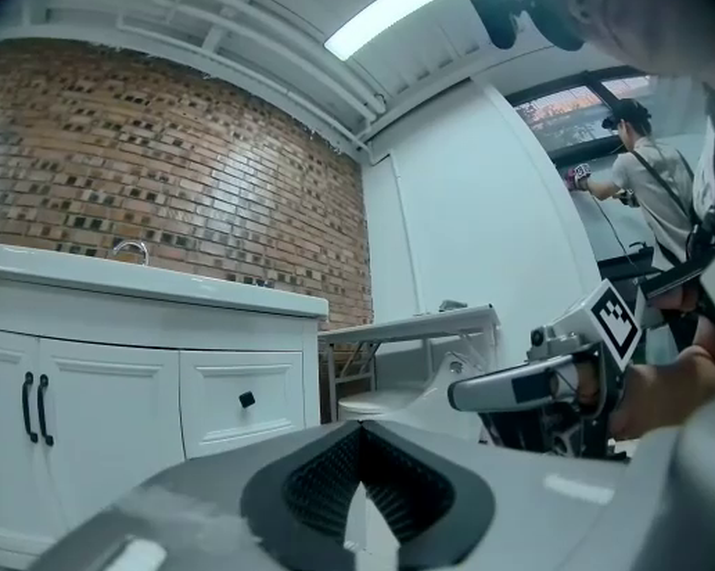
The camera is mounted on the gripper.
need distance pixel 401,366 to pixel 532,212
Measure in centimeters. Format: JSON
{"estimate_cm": 122.1}

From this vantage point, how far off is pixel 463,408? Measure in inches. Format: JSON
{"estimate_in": 5.5}

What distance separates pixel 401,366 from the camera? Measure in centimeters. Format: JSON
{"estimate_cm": 126.3}

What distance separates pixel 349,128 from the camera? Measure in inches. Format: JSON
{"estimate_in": 75.2}

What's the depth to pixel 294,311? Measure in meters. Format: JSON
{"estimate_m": 0.506}

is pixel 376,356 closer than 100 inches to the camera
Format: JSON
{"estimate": true}

